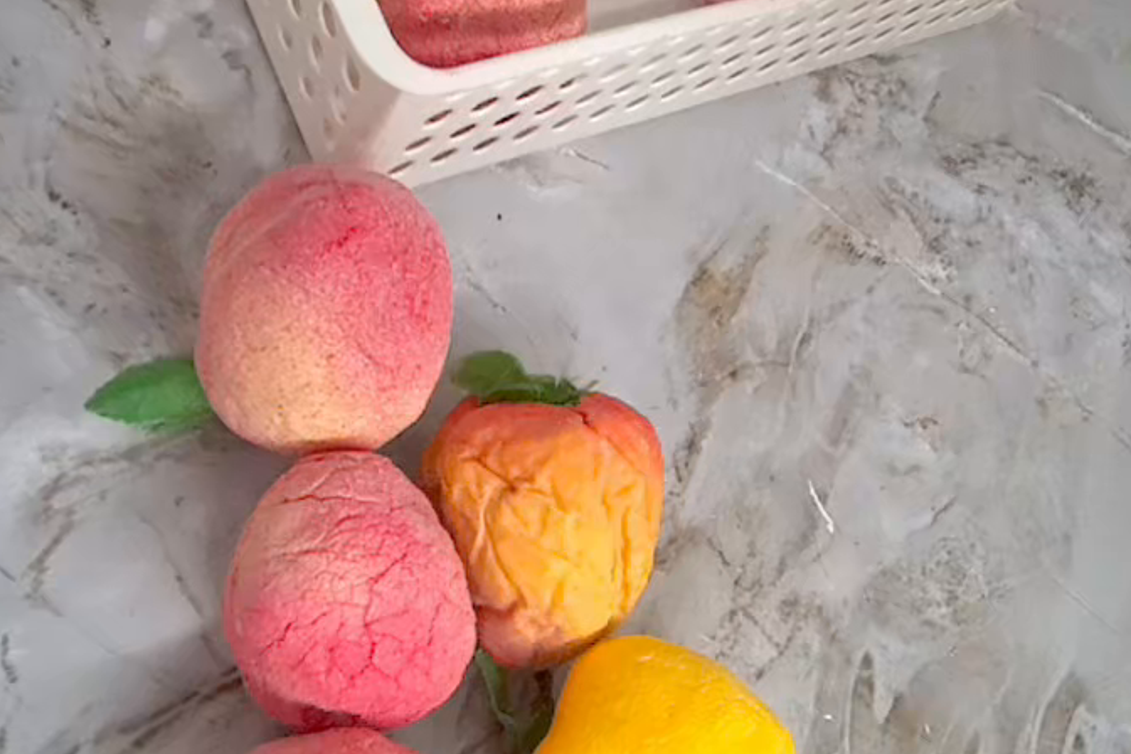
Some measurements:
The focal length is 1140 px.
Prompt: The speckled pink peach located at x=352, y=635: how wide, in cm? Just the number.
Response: 5.4

